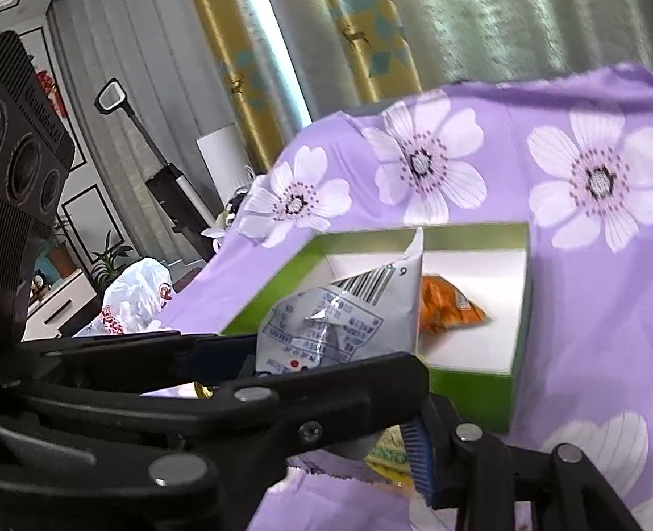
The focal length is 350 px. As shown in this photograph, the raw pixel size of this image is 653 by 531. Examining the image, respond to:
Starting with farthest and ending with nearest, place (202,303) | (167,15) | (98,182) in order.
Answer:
1. (98,182)
2. (167,15)
3. (202,303)

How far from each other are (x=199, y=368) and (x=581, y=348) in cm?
28.8

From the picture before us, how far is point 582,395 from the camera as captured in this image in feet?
0.65

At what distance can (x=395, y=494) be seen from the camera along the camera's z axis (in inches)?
7.79

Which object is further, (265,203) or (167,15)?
(167,15)

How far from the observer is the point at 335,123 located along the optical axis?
677 millimetres

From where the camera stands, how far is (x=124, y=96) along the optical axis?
3.729ft

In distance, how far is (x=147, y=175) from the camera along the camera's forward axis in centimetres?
182.0

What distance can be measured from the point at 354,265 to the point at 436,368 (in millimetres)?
263

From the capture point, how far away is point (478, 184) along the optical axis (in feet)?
1.66

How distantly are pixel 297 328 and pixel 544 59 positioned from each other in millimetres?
958

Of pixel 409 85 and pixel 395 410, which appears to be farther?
pixel 409 85

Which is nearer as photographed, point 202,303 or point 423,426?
point 423,426

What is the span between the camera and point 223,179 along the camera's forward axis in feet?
4.04

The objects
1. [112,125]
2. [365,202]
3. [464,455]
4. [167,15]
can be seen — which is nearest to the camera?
[464,455]

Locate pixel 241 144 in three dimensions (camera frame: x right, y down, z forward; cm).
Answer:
(-31.6, -45.4, 122.3)

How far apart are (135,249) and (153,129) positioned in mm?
1070

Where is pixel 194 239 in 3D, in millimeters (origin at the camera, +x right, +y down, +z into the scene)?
(-589, -121, 1483)

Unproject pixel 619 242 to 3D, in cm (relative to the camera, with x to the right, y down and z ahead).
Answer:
(35.5, -3.2, 31.2)

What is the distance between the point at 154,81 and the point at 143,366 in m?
1.75

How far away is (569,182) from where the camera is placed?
1.315 feet

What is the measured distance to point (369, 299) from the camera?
9.5 cm

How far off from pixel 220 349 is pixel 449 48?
0.97 meters
